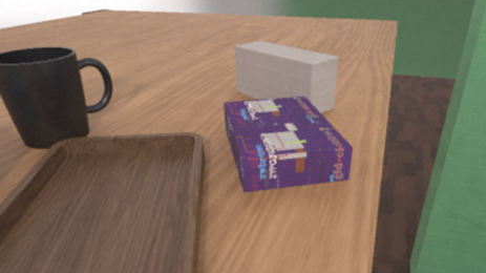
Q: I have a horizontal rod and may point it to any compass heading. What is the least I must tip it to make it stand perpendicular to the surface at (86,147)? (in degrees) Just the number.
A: 0
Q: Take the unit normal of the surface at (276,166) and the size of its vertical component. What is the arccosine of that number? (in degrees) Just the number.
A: 90
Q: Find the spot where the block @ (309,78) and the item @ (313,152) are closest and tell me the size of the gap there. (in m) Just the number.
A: 0.018
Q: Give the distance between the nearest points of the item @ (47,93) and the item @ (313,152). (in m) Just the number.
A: 0.145
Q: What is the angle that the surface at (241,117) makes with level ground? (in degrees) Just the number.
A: 0
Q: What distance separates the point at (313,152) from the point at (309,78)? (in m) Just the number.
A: 0.171
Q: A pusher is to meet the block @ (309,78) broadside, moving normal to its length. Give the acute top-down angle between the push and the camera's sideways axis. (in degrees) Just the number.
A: 39
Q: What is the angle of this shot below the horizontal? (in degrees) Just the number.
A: 24
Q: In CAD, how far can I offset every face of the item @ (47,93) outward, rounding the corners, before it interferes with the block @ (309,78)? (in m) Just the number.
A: 0.184
